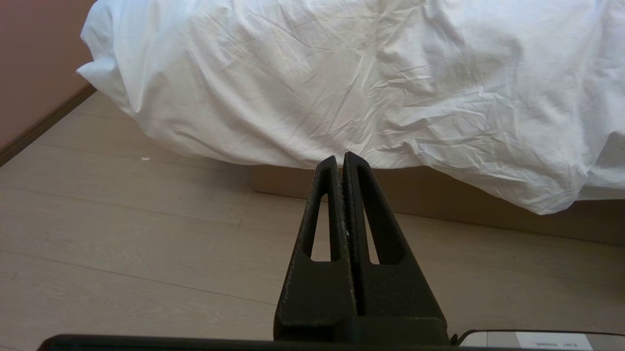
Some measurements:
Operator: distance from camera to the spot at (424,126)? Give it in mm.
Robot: about 535 millimeters
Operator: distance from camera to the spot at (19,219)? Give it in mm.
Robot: about 945 millimeters
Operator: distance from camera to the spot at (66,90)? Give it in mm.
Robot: about 1310 millimeters
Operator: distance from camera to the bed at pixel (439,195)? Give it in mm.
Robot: about 840 millimeters
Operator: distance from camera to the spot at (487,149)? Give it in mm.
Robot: about 494 millimeters
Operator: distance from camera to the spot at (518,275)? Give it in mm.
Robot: about 789 millimeters
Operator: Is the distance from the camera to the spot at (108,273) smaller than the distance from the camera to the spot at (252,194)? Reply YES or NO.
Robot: YES
